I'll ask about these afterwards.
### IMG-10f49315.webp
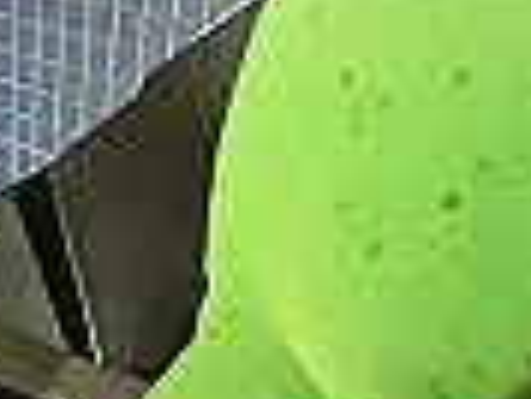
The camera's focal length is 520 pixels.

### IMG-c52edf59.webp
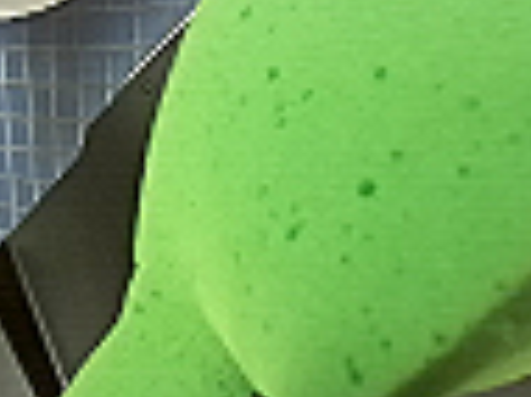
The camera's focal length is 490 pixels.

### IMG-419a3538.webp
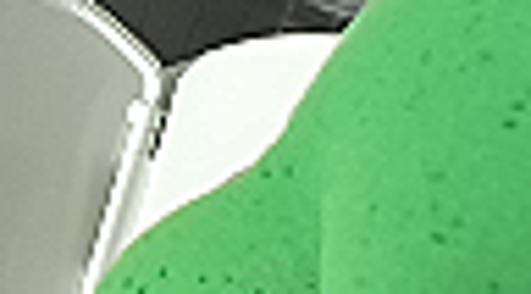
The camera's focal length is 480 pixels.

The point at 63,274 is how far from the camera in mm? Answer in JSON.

{"answer_mm": 413}

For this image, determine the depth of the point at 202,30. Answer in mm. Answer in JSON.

{"answer_mm": 782}

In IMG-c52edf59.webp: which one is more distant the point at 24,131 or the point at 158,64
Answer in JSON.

{"answer": "point at 24,131"}

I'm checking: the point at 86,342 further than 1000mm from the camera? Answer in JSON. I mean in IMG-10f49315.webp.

{"answer": false}

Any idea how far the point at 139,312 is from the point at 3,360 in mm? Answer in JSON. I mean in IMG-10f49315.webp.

{"answer_mm": 174}

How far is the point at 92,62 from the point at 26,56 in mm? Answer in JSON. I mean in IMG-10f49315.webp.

{"answer_mm": 146}

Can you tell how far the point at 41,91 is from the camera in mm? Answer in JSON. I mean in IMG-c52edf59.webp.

{"answer_mm": 705}

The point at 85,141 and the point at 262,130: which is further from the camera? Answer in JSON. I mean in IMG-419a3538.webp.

{"answer": "point at 85,141"}

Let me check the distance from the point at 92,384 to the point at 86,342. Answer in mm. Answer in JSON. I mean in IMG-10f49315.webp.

{"answer_mm": 195}

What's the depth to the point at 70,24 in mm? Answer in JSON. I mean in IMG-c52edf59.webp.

{"answer_mm": 659}

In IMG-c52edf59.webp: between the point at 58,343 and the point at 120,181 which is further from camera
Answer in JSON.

{"answer": "point at 58,343"}

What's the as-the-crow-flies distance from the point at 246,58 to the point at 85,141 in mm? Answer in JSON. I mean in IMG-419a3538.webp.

{"answer_mm": 157}

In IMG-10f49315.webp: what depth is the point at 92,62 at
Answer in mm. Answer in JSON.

{"answer_mm": 787}

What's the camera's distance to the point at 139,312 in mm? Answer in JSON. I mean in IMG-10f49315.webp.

{"answer_mm": 485}

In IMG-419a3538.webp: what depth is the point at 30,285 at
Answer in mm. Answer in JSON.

{"answer_mm": 404}

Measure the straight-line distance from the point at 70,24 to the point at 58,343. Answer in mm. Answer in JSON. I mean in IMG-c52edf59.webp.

{"answer_mm": 442}

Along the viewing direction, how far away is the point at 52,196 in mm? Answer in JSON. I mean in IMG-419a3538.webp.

{"answer_mm": 398}

